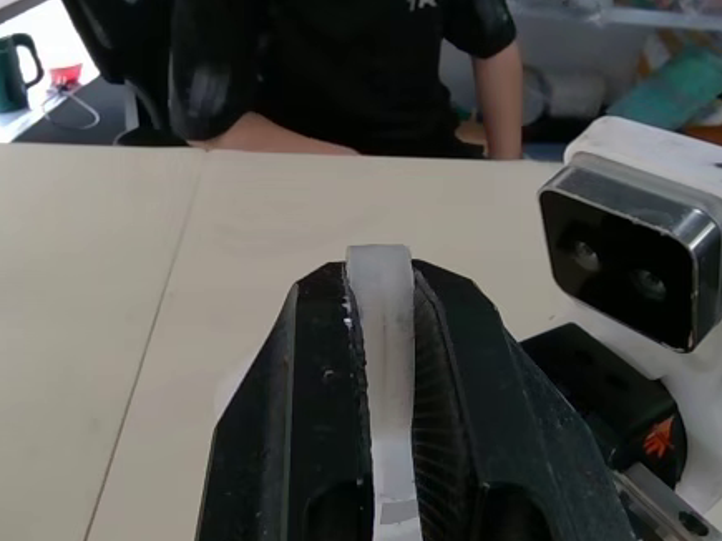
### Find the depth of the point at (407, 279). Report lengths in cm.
9.2 centimeters

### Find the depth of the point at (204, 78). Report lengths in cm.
81.2 centimeters

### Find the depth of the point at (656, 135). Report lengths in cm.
15.9 centimeters

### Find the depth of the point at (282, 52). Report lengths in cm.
85.5 centimeters

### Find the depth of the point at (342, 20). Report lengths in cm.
84.9 centimeters

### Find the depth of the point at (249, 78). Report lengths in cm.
83.6 centimeters

